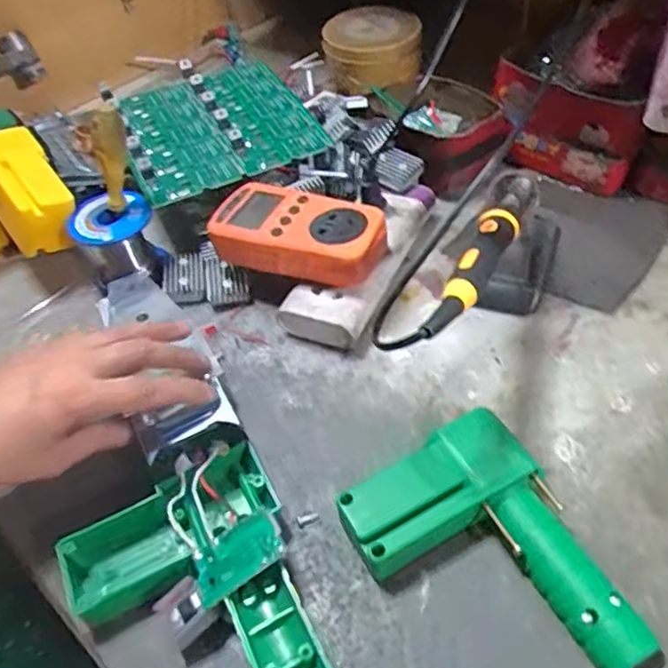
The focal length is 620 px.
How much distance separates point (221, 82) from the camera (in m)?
0.59

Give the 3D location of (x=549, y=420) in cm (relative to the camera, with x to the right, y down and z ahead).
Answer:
(14.1, 5.7, 40.2)

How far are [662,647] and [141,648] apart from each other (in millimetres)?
268

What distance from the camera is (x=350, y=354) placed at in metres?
0.46

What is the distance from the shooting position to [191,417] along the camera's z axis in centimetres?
39.4

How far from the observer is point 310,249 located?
0.44m

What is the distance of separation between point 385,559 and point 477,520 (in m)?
0.06

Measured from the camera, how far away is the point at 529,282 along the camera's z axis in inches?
18.41

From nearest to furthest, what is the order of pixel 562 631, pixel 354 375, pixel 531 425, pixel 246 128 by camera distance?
pixel 562 631
pixel 531 425
pixel 354 375
pixel 246 128

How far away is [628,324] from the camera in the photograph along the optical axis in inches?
17.68

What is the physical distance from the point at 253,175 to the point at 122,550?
0.30 metres

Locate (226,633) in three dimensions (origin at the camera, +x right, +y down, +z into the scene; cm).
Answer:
(-5.8, 16.3, 34.0)

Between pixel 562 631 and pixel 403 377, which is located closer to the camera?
pixel 562 631

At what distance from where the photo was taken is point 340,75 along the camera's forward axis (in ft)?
2.08

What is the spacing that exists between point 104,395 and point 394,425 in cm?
18.2

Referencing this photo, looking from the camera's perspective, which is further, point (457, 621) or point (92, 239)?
point (92, 239)

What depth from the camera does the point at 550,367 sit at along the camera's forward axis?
433 mm

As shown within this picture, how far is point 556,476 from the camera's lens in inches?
14.82

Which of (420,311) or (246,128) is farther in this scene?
(246,128)

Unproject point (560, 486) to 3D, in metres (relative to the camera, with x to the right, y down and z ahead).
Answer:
(0.137, 0.092, 0.373)

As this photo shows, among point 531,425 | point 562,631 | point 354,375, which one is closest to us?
point 562,631

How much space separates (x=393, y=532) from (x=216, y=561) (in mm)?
96

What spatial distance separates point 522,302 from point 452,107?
0.25m
